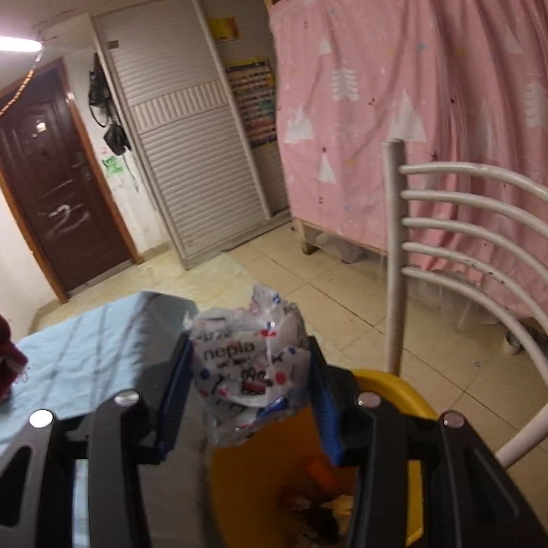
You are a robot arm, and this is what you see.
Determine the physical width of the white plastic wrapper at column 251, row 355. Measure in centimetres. 4.4 cm
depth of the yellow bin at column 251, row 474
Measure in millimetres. 308 mm
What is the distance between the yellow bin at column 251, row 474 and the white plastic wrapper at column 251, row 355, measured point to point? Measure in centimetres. 30.4 cm
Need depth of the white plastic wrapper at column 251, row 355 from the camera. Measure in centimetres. 10.1 cm
